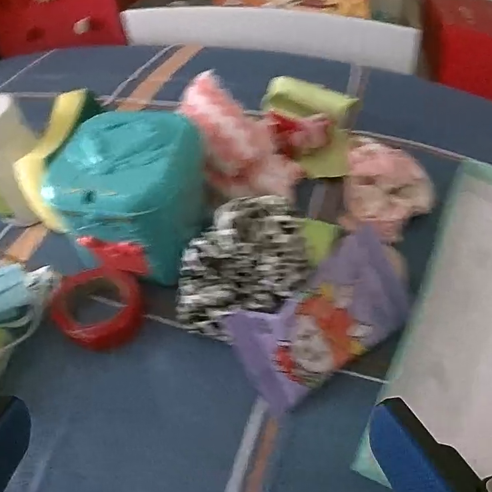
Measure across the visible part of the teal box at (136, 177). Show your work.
Actual size: about 8.5 cm
Edge pixels: (103, 243), (170, 112)
Apparent size = sqrt((170 - 103)^2 + (243 - 112)^2) = 147 px
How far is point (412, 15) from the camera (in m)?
0.556
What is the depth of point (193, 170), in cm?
21.9
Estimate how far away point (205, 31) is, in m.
0.481
